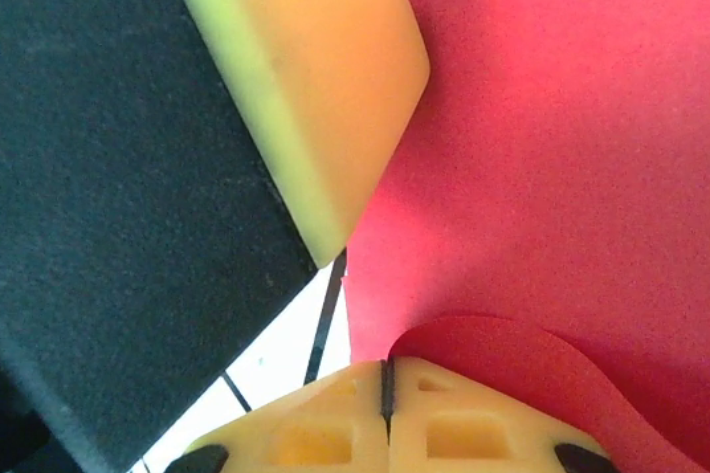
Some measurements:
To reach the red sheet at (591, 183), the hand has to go right.
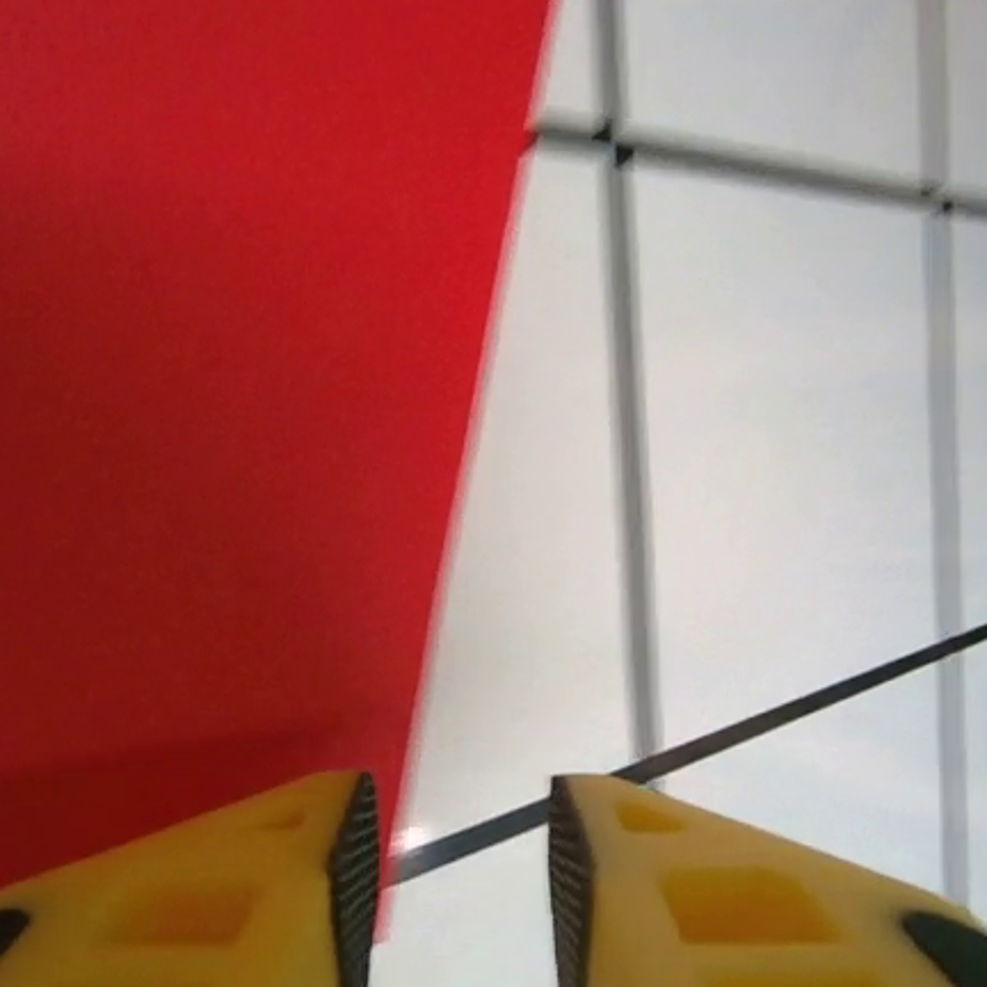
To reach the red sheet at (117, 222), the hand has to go left.
